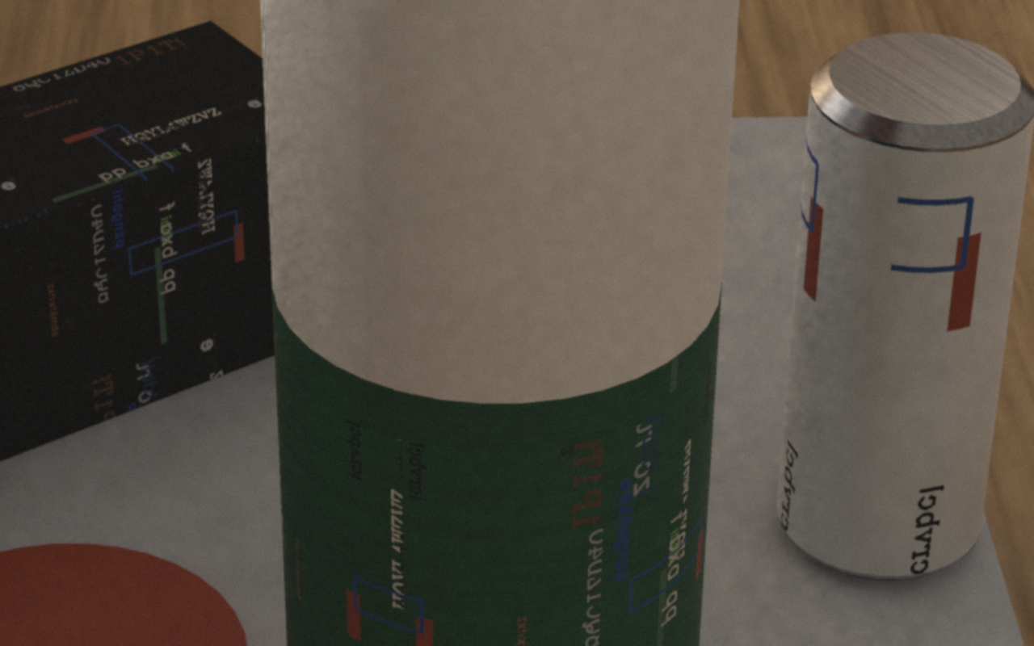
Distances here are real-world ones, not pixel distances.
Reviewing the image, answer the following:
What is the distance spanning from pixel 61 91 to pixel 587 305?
0.31m

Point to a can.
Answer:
(901, 301)

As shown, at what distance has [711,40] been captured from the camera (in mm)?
505

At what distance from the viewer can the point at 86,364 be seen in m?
0.77

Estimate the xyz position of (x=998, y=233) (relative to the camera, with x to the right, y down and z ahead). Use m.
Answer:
(0.114, -0.021, 0.673)

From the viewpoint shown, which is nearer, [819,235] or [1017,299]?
[819,235]

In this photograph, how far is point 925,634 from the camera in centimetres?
71.0

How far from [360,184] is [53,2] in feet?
1.68

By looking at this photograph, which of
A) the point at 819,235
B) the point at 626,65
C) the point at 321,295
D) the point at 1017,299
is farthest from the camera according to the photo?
the point at 1017,299

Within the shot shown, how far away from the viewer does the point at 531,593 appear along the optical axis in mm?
548

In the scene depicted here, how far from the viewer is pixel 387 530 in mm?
545

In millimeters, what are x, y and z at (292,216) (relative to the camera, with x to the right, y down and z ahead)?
(-42, -20, 526)

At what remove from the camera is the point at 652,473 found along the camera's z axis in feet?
1.79

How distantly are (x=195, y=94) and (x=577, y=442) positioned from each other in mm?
288

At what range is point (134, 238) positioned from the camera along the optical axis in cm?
75.7

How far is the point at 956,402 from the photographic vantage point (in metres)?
0.69

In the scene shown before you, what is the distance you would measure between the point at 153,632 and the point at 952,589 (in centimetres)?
20.2

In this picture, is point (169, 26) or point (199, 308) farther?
point (169, 26)
